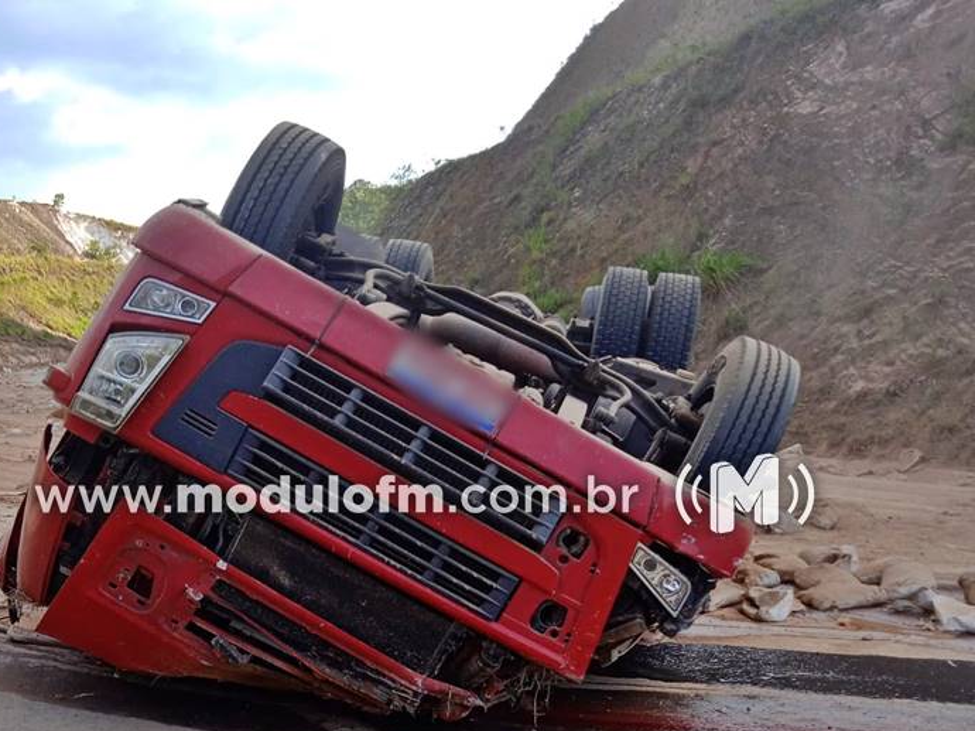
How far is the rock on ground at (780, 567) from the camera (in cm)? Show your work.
Edge pixels: (755, 555), (792, 582)
Real size ≈ 28.7 cm
Size in the image = √((792 − 755)² + (582 − 555)²) = 46 px
Focal length ≈ 1120 px
Distance = focal length × real size ÷ size in the image = 1120 × 28.7 ÷ 46 = 698.8 cm
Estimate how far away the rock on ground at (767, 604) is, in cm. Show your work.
Edge pixels: (740, 605), (795, 605)
Real size ≈ 30.5 cm
Size in the image = 795 − 740 = 55 px
Distance = focal length × real size ÷ size in the image = 1120 × 30.5 ÷ 55 = 621.1 cm
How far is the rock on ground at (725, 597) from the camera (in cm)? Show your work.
Edge pixels: (710, 594), (745, 594)
Real size ≈ 20.1 cm
Size in the image = 745 − 710 = 35 px
Distance = focal length × real size ÷ size in the image = 1120 × 20.1 ÷ 35 = 643.2 cm
